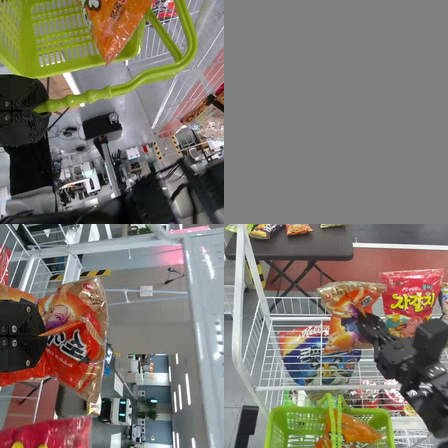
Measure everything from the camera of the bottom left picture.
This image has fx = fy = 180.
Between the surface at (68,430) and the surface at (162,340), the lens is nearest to the surface at (68,430).
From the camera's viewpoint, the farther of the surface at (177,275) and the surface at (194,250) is the surface at (177,275).
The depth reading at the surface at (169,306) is 1.6 metres.
